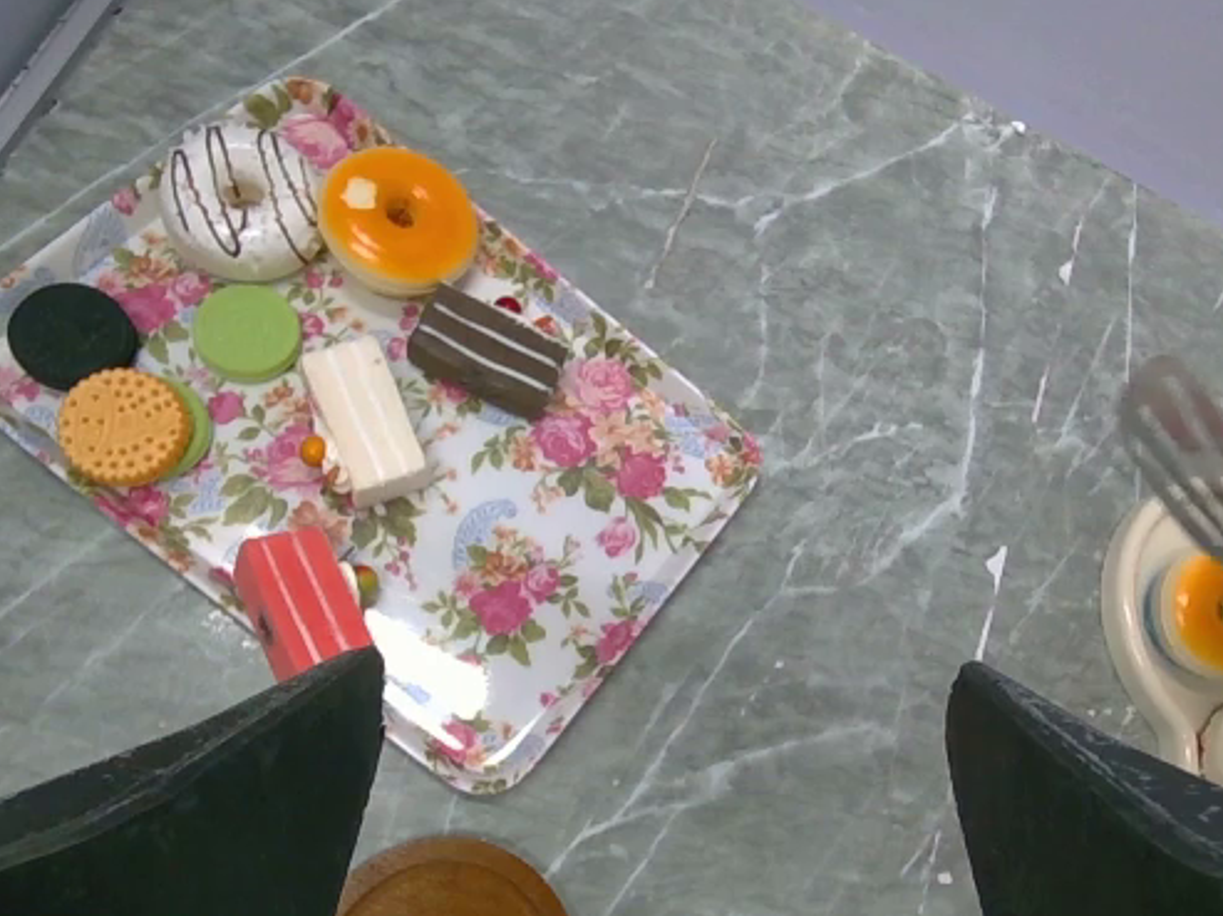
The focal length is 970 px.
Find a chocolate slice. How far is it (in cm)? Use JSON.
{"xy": [465, 343], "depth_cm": 42.9}
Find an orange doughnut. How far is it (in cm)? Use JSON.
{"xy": [398, 222], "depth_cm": 43.8}
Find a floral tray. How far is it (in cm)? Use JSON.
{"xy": [551, 532], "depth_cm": 44.6}
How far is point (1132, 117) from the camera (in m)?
0.58
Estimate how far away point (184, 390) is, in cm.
40.7
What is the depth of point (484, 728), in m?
0.42
